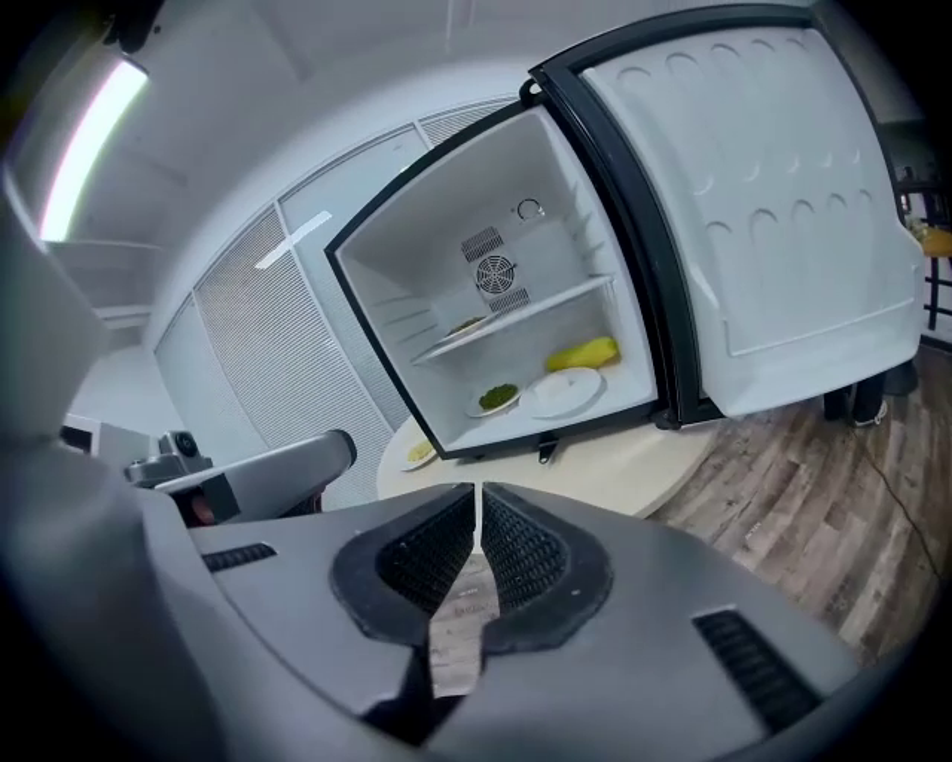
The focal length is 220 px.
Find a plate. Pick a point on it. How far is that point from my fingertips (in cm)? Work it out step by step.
Where the fingertips would meet: pixel (464, 481), depth ≈ 10.7 cm
Plate: pixel (563, 393), depth ≈ 38.7 cm
Ahead = object depth − fingertip depth = 38.7 − 10.7 = 28.0 cm
Right of the fingertips ≈ 15.9 cm
Down from the fingertips ≈ -2.1 cm
Total distance = √(ahead² + right² + down²) = √(28.0² + 15.9² + (-2.1)²) = 32.3 cm
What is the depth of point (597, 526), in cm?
6.2
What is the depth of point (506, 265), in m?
0.437
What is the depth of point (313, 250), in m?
1.197
